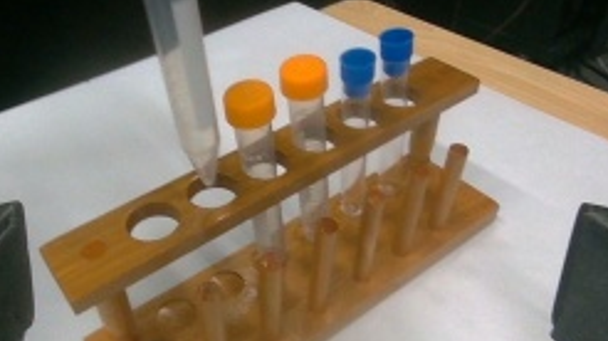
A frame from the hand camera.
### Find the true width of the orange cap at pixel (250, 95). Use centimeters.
1.9 cm or so.

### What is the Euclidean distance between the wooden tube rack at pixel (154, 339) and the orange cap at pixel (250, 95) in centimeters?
Somewhere around 12.9 cm.

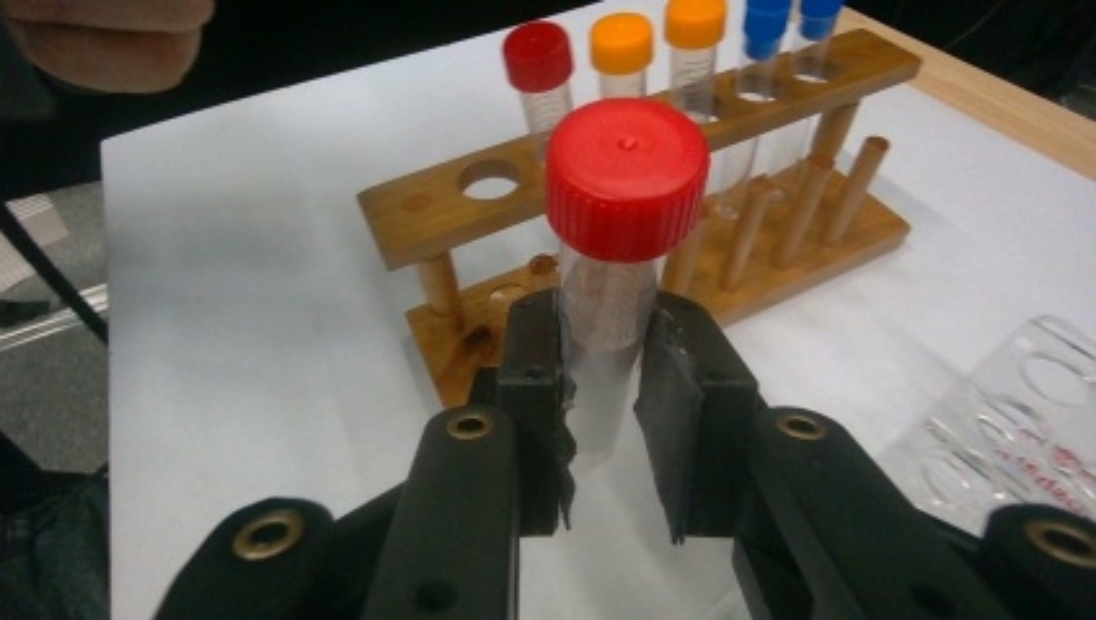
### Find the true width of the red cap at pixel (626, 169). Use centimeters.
1.6 cm or so.

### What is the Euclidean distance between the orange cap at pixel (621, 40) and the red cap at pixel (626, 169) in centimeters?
Somewhere around 14.1 cm.

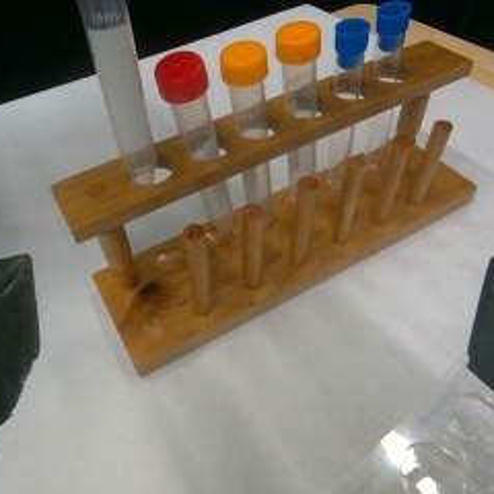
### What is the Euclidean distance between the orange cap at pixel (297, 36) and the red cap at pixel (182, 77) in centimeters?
Somewhere around 6.4 cm.

